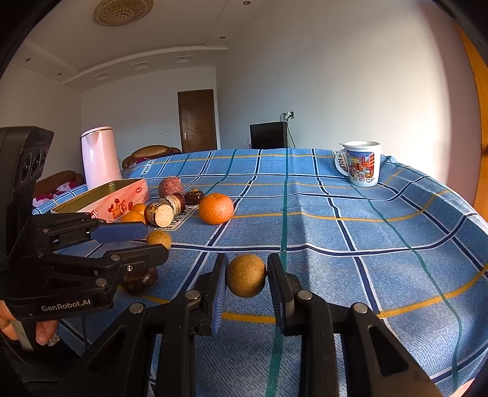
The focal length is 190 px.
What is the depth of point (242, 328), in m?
0.105
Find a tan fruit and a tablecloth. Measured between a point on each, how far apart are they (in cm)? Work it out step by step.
Tan fruit: pixel (245, 275), depth: about 9.8 cm
Tablecloth: pixel (351, 232), depth: about 20.1 cm
Offset in the image plane: about 12.8 cm
Depth offset = 20.1 - 9.8 = 10.3 cm
Straight-line distance = sqrt(offset in the image plane^2 + depth offset^2) = sqrt(12.8^2 + 10.3^2) = 16.4 cm
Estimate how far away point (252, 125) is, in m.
2.144
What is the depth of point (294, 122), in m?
1.672
